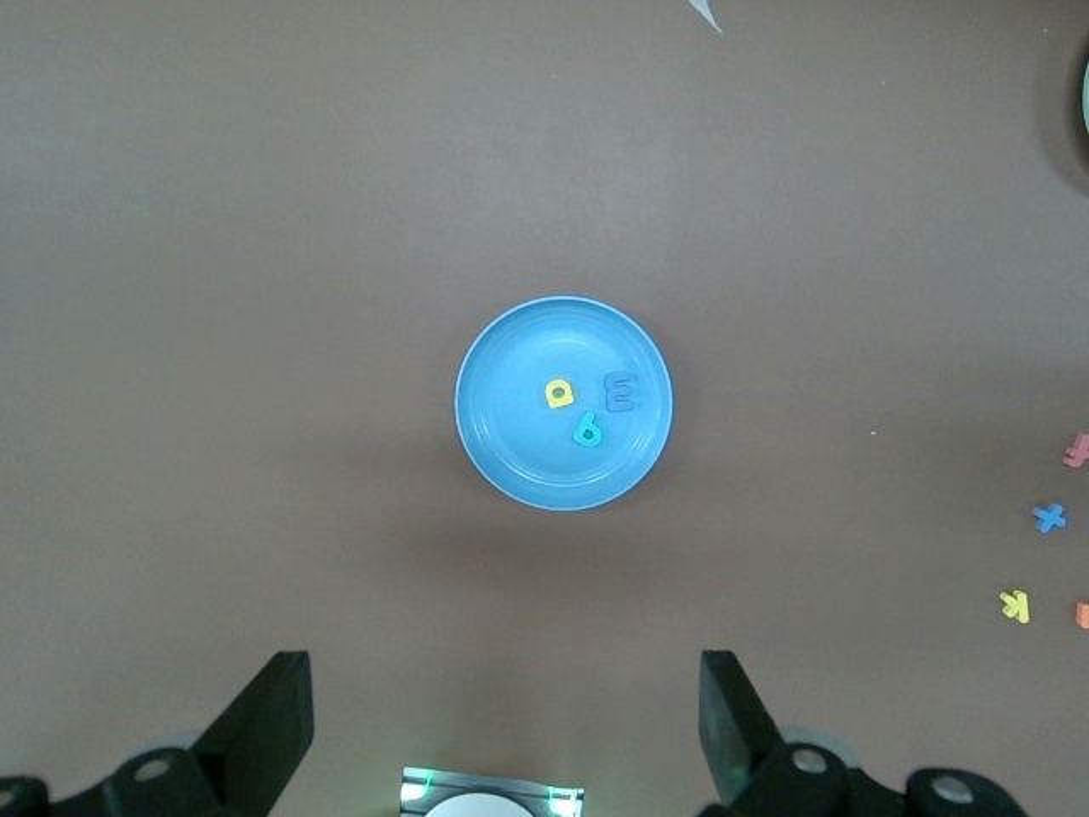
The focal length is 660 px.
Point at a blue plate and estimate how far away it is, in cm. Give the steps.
Location: (565, 392)
Edge pixels: (455, 403), (671, 403)
Apparent size = 671 - 455 = 216 px
Real size ≈ 19.6 cm
Distance from the camera = focal length × real size / apparent size = 660 × 19.6 / 216 = 59.9 cm
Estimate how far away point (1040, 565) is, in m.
0.648
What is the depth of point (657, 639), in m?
0.669
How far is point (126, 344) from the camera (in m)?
0.620
